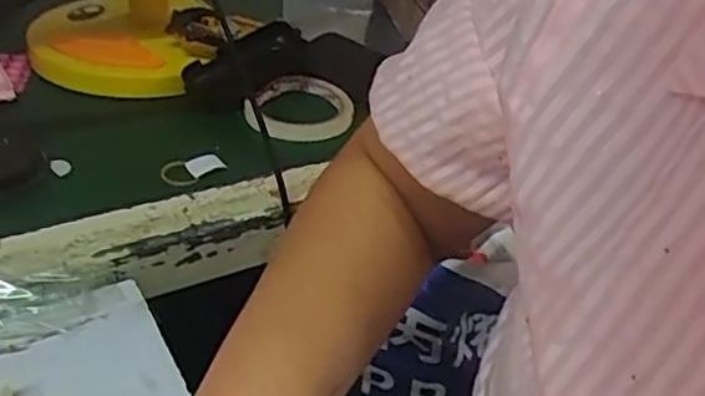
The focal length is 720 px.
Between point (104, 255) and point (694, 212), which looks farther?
point (104, 255)

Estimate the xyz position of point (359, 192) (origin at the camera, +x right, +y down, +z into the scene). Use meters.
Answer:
(0.004, -0.003, 0.380)

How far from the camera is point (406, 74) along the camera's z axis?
1.106 feet

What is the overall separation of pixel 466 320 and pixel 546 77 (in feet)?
1.553

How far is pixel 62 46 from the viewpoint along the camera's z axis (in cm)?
63.8

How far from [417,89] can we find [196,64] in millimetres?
368

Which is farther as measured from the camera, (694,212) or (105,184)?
(105,184)

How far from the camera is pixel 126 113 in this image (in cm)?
62.3

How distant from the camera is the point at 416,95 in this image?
331 millimetres

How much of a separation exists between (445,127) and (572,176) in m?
0.091

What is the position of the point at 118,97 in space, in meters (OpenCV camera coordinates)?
(-0.203, -0.087, 0.628)

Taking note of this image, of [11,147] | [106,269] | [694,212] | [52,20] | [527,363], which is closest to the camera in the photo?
[694,212]

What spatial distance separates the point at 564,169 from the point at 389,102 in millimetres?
125

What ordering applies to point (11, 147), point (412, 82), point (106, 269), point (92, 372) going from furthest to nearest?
point (11, 147) → point (106, 269) → point (92, 372) → point (412, 82)

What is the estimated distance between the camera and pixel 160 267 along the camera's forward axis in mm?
478

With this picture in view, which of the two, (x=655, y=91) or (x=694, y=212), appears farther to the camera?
(x=655, y=91)

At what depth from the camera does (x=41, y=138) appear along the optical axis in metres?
0.557

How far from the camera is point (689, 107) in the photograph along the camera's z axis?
8.52 inches

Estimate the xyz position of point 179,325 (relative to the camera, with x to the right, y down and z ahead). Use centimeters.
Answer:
(-12.4, 9.2, 52.0)

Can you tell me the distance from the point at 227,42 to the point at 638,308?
51.6cm

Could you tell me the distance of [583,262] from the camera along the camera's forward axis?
0.749 feet

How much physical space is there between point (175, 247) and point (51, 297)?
8.4 cm

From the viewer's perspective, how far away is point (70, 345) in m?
0.409
